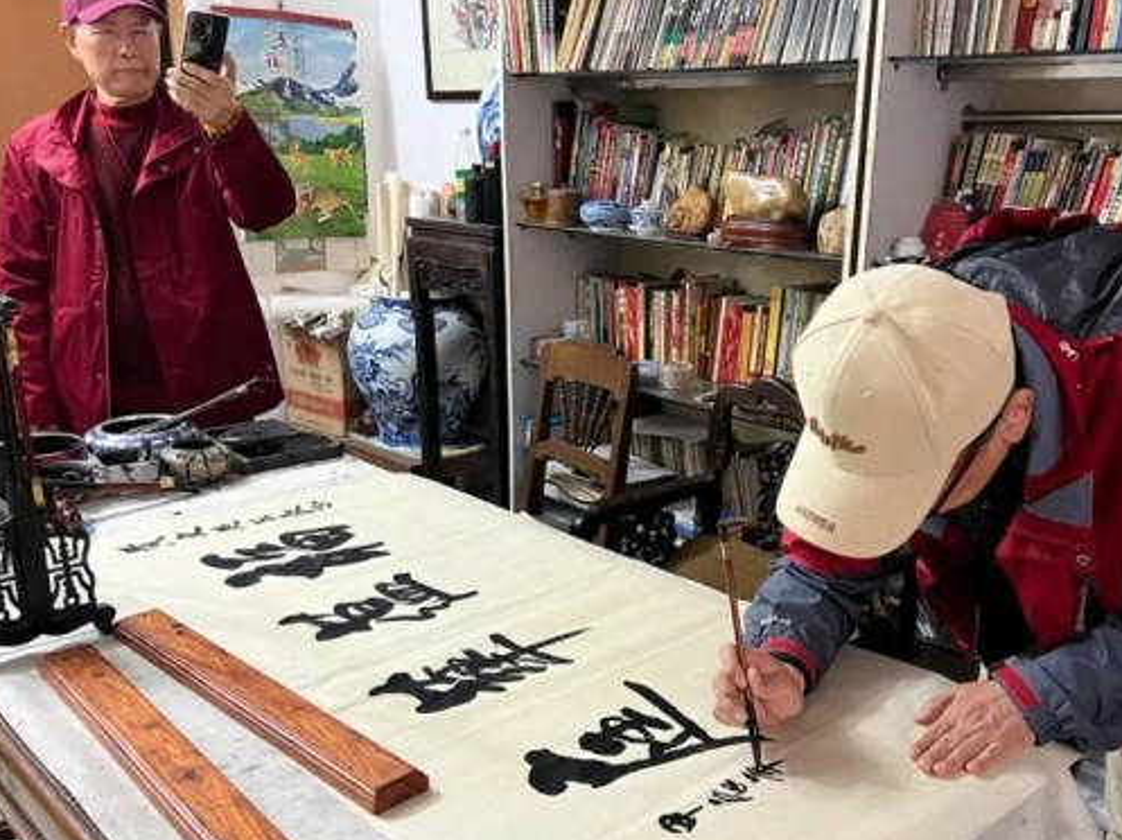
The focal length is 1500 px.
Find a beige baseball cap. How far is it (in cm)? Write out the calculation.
Location: (890, 403)
Edge pixels: (825, 547), (949, 274)
Size in pixels = sqrt((949 - 825)^2 + (547 - 274)^2) = 300 px
Physical size ≈ 24.8 cm
Depth = focal length * physical size / size in pixels = 1500 * 24.8 / 300 = 124.0 cm
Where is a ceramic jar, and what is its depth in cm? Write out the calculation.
Location: (400, 366)
Edge pixels: (380, 296), (454, 441)
Size in pixels = sqrt((454 - 380)^2 + (441 - 296)^2) = 163 px
Physical size ≈ 33.8 cm
Depth = focal length * physical size / size in pixels = 1500 * 33.8 / 163 = 311.0 cm
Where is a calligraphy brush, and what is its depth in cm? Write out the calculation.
Location: (739, 631)
Edge pixels: (723, 520), (757, 764)
Size in pixels = sqrt((757 - 723)^2 + (764 - 520)^2) = 246 px
Physical size ≈ 22.1 cm
Depth = focal length * physical size / size in pixels = 1500 * 22.1 / 246 = 134.8 cm
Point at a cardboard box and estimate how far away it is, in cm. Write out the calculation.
Location: (314, 373)
Edge pixels: (294, 301), (335, 436)
Size in pixels = sqrt((335 - 294)^2 + (436 - 301)^2) = 141 px
Physical size ≈ 33.1 cm
Depth = focal length * physical size / size in pixels = 1500 * 33.1 / 141 = 352.1 cm
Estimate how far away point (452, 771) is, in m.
1.30
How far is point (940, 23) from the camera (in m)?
2.11
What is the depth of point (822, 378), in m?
1.24
